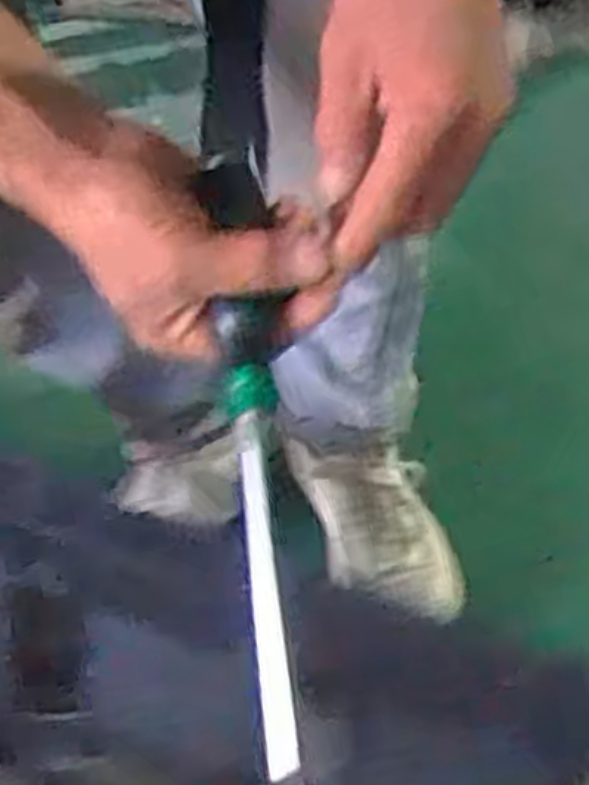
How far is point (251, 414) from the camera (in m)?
0.43
